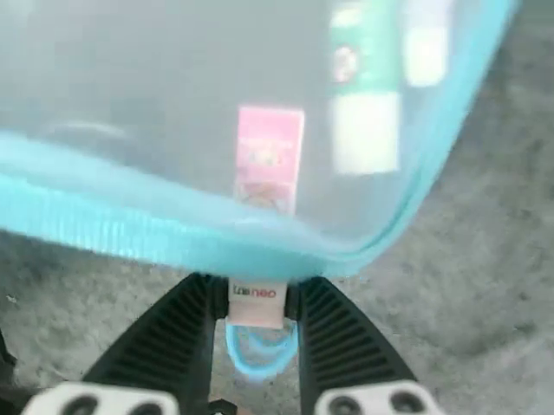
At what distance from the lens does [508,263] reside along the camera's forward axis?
0.683 ft

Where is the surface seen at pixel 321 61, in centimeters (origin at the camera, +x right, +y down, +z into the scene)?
(1.9, -6.3, 16.8)

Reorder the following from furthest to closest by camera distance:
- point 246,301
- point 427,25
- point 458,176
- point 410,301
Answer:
point 410,301
point 458,176
point 427,25
point 246,301

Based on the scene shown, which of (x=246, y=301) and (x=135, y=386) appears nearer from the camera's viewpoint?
(x=135, y=386)

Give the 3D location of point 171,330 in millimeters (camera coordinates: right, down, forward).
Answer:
(-25, 29, 94)

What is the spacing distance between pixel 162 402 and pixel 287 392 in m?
0.206

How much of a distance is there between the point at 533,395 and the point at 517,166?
0.167m

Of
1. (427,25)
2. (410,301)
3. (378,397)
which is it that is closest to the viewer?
(378,397)

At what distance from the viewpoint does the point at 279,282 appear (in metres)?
0.121

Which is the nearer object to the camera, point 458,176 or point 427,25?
point 427,25

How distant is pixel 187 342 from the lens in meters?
0.092

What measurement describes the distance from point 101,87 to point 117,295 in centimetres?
11.7

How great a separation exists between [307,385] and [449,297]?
16.2 cm

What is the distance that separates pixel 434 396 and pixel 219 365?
14.1cm

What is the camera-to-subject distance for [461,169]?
0.609 ft

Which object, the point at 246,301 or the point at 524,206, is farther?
the point at 524,206

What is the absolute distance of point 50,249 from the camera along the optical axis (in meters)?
0.214

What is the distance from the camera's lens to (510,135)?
0.583 ft

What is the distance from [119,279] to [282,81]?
0.461 feet

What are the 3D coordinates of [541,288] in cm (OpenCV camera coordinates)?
(14.6, 4.5, 21.4)

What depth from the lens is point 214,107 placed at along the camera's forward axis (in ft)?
0.559

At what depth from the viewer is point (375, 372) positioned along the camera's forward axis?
83mm

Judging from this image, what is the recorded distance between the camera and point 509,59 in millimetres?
163
